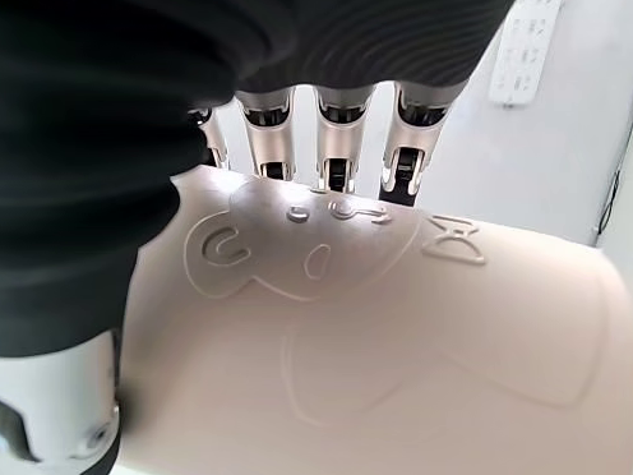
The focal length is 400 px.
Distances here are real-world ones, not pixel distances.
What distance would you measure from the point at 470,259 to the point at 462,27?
0.057 meters

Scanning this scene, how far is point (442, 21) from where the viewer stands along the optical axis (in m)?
0.076

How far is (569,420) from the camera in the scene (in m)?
0.089

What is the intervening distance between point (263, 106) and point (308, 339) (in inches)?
2.59

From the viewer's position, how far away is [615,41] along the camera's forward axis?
642mm

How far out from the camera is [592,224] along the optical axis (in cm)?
73.2

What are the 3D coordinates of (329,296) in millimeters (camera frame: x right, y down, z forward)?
(4, 15, 102)

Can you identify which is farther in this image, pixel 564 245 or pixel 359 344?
pixel 564 245

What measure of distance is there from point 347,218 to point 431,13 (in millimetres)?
55

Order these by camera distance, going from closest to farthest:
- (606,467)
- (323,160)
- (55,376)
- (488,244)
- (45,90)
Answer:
1. (45,90)
2. (55,376)
3. (606,467)
4. (488,244)
5. (323,160)

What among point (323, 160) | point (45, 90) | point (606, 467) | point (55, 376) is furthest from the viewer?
point (323, 160)

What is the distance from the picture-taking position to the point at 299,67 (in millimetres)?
84

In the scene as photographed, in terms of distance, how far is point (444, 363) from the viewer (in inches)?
3.74

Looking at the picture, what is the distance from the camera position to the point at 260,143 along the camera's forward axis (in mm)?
137

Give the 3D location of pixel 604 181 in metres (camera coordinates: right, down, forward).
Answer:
(0.489, -0.093, 0.706)

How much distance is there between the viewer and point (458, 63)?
9.1 cm

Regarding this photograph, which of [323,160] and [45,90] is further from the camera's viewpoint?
[323,160]

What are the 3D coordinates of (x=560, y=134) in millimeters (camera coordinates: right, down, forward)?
(416, -174, 709)

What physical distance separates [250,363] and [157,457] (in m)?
0.034

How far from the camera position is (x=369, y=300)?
0.102 meters

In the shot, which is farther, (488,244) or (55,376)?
(488,244)
